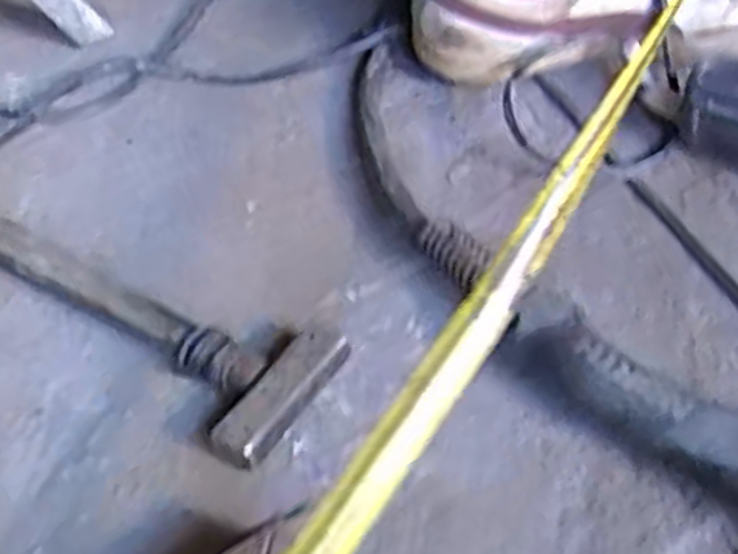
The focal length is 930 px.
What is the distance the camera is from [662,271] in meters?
0.513

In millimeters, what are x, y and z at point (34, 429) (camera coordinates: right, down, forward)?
(-167, 78, 496)

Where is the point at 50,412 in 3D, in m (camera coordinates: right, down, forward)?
(-0.161, 0.070, 0.503)

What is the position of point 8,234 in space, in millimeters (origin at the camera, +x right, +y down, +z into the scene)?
(-200, -23, 560)

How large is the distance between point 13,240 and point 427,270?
0.233 meters

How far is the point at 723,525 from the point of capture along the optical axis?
1.332 ft

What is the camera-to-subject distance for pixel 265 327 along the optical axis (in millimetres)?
515

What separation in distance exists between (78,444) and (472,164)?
0.285m

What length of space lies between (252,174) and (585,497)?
305 millimetres

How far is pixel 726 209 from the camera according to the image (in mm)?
547

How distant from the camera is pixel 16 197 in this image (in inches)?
24.21

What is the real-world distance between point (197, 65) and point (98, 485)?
0.331 metres

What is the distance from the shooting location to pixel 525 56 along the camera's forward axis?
0.606 metres

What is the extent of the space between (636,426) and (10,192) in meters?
0.413

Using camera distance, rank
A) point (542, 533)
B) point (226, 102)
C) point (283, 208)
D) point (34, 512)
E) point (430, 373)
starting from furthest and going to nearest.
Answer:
point (226, 102)
point (283, 208)
point (34, 512)
point (542, 533)
point (430, 373)

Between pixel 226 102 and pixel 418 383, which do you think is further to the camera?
pixel 226 102

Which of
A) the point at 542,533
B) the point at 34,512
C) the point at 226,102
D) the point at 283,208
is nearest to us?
the point at 542,533

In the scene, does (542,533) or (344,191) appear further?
(344,191)

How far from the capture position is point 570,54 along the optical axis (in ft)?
2.087

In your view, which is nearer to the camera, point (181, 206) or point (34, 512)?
point (34, 512)

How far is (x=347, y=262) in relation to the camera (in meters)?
0.546

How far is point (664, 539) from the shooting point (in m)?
0.407

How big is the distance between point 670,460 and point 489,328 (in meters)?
0.132
